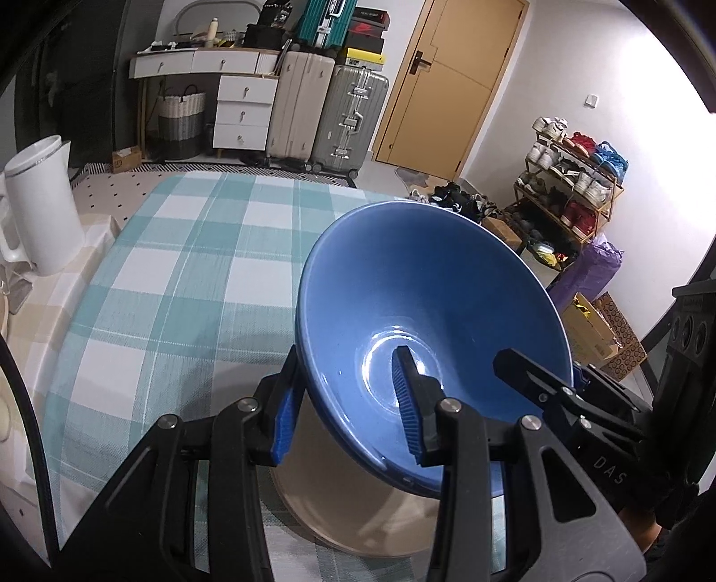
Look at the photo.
<question>distance camera point [167, 83]
Answer in meters. Digits only.</question>
<answer>1.34</answer>
<question>Which would the camera see as farther away: point [475, 156] or point [466, 62]?</question>
<answer>point [475, 156]</answer>
<question>Say whether point [185, 227] sits closer to the lens than point [572, 307] does. (Y/N)</question>
<answer>Y.</answer>
<question>Between point [167, 83] and point [185, 227], what's the distance? Answer in meters. Digits only.</question>
<answer>2.04</answer>
<question>Which has the lower depth value, point [556, 161] or point [171, 105]?</question>
<answer>point [171, 105]</answer>
<question>From point [171, 105], how far is point [572, 307]? Answer in meters. Digits only.</question>
<answer>2.89</answer>
